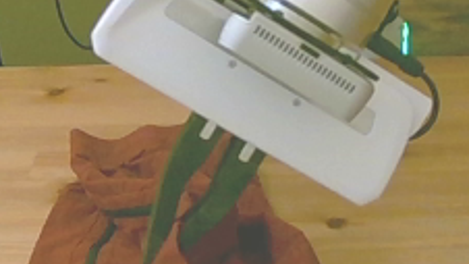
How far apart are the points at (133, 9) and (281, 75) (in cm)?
9.4
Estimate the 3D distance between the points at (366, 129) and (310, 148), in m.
0.036
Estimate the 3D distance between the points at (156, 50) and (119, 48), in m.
0.021
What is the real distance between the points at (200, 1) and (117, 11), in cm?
4.8
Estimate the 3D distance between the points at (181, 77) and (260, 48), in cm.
5.0
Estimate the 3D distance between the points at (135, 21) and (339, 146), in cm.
14.3
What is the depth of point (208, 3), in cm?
46.7
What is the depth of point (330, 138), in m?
0.489
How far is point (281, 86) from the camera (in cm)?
47.9
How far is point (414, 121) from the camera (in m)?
0.499
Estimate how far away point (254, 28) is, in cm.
47.3
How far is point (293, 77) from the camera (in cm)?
48.2
